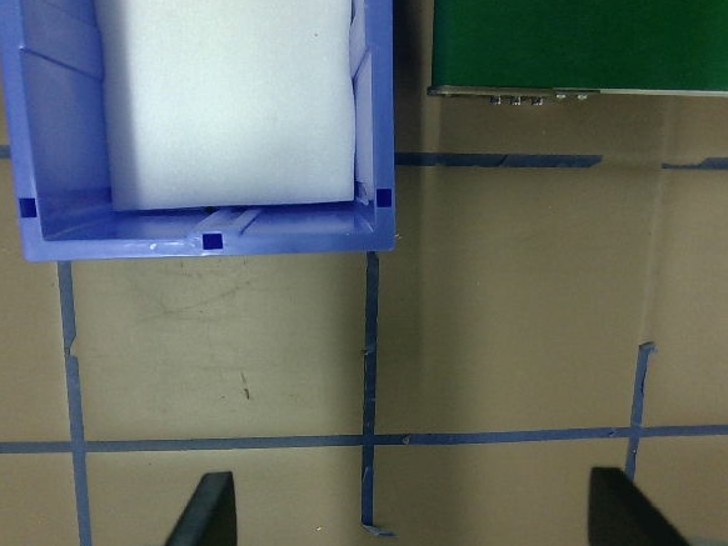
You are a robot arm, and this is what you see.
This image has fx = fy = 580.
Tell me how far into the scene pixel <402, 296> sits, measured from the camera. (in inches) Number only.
19
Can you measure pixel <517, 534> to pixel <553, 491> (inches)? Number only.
2
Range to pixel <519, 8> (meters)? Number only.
0.37
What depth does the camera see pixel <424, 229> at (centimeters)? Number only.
47
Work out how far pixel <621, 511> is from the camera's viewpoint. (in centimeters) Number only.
12
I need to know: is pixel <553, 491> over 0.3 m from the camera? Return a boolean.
true
